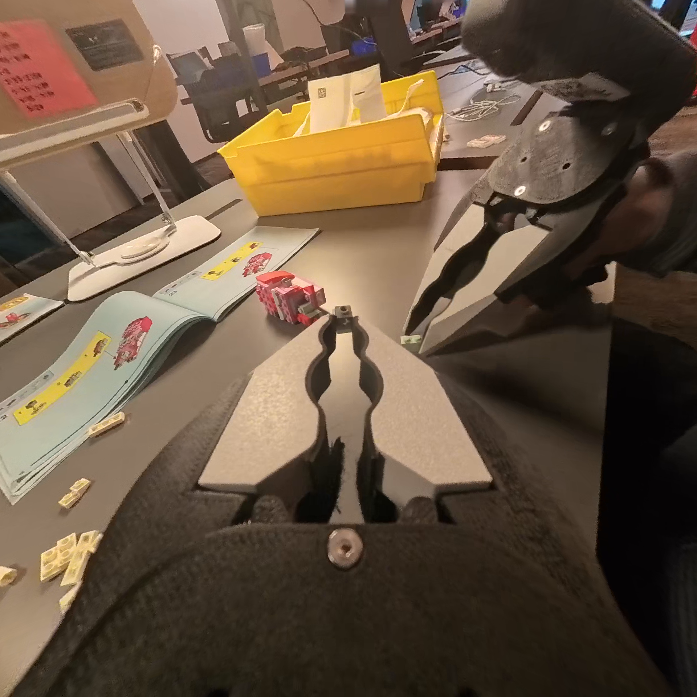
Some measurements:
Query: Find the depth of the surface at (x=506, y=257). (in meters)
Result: 0.169m.
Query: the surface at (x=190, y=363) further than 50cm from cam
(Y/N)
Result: N.
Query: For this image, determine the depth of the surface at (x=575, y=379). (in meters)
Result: 0.181m.
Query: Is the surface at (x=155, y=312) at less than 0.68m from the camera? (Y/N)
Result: Y.
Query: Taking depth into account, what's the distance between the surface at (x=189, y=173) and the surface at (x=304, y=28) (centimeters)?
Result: 365.1cm.
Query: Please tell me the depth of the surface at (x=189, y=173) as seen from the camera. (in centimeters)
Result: 258.6cm.
